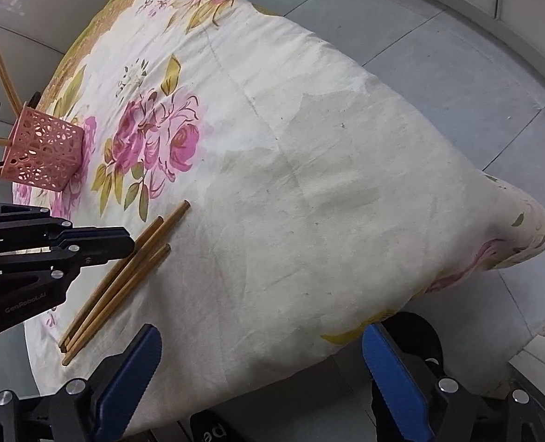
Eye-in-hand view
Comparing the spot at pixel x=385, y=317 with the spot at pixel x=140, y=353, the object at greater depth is the spot at pixel x=385, y=317.
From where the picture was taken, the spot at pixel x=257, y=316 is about 0.145 meters away.
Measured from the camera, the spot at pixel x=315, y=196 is 0.142 meters away.
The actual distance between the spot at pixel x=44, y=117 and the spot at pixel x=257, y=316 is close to 0.351 meters.
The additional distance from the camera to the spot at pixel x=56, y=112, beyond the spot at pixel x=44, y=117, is 0.149 meters.
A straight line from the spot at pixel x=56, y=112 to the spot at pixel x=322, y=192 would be 0.547 meters long.
